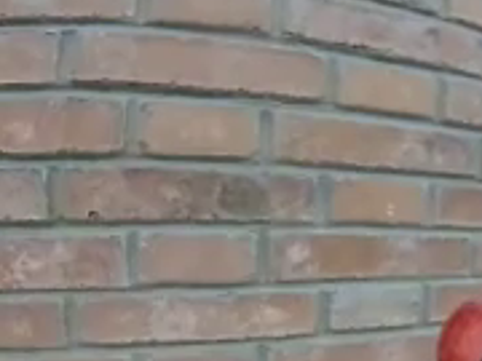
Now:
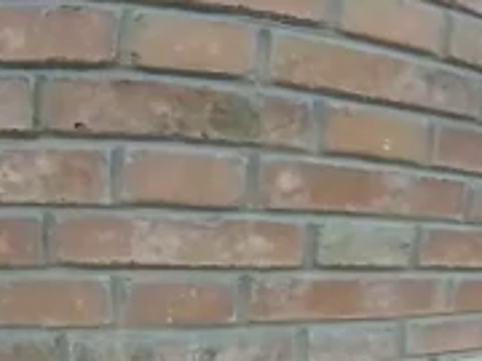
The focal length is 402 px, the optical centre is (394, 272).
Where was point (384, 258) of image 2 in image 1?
[394, 318]
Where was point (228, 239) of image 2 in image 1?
[243, 312]
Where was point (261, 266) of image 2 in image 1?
[276, 335]
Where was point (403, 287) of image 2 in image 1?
[413, 343]
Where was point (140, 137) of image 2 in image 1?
[153, 222]
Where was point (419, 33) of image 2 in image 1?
[414, 99]
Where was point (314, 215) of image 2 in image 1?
[325, 283]
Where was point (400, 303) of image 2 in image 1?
[412, 359]
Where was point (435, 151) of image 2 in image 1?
[437, 211]
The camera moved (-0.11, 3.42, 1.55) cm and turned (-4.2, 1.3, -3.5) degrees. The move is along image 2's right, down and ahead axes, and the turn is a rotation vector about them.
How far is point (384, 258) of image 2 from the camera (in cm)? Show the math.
Same point in image 1: (394, 318)
Lens distortion: small
Without the rotation = (394, 318) rotated by (4.2, -1.3, 3.5) degrees = (383, 288)
Disparity in y = 288 − 258 = 30 px
Pixels from centre = 288 − 272 = 16 px
Depth = (focal length × move down − pixels from centre × move ahead) / disparity = (402 × 3.42 − 16 × 1.55) / 30 = (1374.84 − 24.8) / 30 = 1350.04 / 30 = 45.0 cm
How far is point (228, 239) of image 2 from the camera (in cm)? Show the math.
Same point in image 1: (243, 312)
Lens distortion: too large to triangulate
Depth ≈ 37.0 cm
